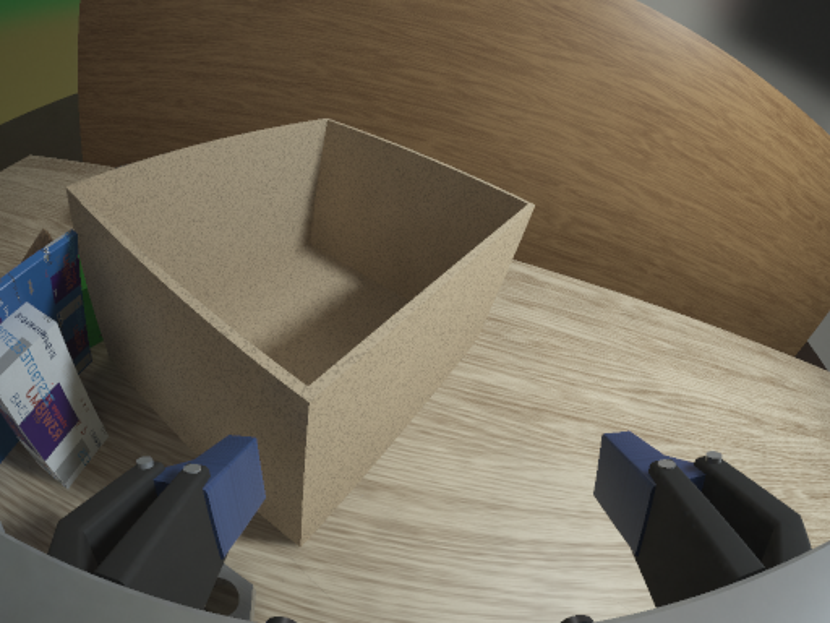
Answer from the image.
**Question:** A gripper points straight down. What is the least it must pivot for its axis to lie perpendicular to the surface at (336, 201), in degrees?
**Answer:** Approx. 90 deg

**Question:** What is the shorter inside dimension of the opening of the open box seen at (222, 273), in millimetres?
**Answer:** Approx. 188 mm

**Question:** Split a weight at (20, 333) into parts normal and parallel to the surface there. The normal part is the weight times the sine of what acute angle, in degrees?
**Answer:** Approx. 90 deg

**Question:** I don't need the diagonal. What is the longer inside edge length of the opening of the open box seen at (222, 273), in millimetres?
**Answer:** Approx. 221 mm

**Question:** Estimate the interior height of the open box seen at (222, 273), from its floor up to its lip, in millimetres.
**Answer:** Approx. 130 mm

